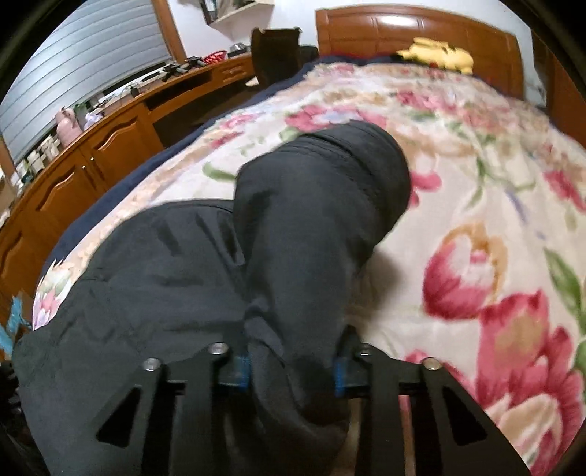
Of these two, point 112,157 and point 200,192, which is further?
point 112,157

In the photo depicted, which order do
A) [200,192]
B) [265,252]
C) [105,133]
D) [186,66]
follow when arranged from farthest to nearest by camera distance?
[186,66], [105,133], [200,192], [265,252]

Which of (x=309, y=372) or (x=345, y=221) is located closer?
(x=309, y=372)

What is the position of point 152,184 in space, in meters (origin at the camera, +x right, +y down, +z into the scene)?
(-0.278, -0.153, 0.430)

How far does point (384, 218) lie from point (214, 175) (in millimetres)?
319

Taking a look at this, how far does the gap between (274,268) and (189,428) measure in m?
0.068

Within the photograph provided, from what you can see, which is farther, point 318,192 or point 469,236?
point 469,236

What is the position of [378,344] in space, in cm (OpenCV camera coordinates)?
(6.4, 6.0, 15.2)

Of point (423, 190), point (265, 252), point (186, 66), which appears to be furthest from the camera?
point (186, 66)

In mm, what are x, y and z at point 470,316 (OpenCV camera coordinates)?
(141, 45, 142)

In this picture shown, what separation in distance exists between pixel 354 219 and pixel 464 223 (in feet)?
0.578

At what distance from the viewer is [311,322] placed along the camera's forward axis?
89mm

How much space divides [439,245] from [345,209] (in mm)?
140

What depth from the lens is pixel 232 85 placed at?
1.293 m

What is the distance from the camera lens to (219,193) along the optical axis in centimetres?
33.0

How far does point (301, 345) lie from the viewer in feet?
0.278

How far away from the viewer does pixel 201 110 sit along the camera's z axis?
122.9cm

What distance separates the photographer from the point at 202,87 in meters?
1.116

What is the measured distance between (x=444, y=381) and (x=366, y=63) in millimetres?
1511

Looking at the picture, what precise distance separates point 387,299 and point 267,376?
0.125 meters

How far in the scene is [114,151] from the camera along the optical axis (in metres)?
0.845

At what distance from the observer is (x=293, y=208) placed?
0.105m

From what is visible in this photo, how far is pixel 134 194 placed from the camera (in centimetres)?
42.6
